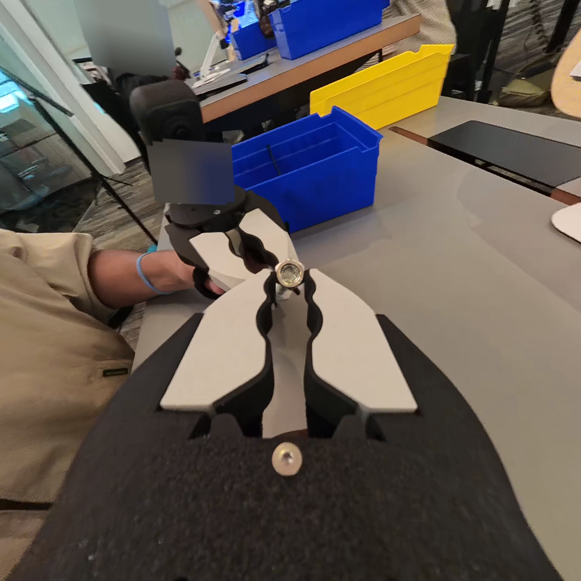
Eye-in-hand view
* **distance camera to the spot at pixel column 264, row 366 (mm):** 73
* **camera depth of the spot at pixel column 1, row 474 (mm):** 222
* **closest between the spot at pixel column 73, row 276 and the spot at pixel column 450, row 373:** spot at pixel column 450, row 373
